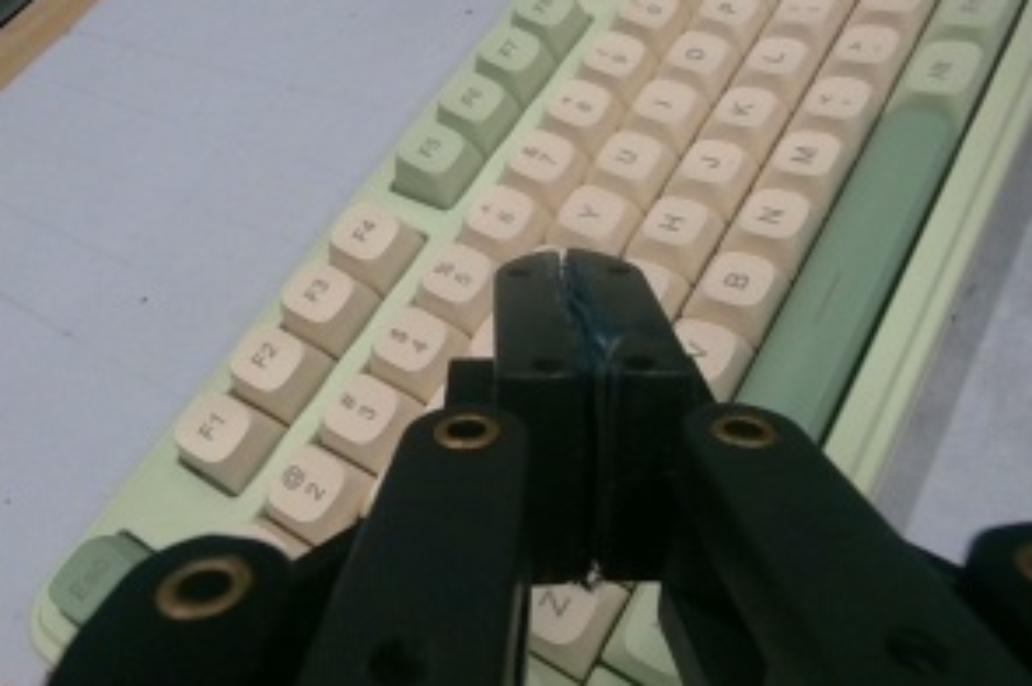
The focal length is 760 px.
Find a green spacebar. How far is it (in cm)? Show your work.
Position in the image: (795, 379)
Edges: (816, 242), (893, 282)
Span in pixels = √((893 − 816)² + (282 − 242)²) = 87 px
Real span ≈ 1.8 cm
Depth = focal length × real span / span in pixels = 760 × 1.8 / 87 = 15.7 cm
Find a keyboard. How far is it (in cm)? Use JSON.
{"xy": [736, 113], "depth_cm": 18.3}
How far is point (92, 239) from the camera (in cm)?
27.0
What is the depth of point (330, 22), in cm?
30.3
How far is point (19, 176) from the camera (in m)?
0.302
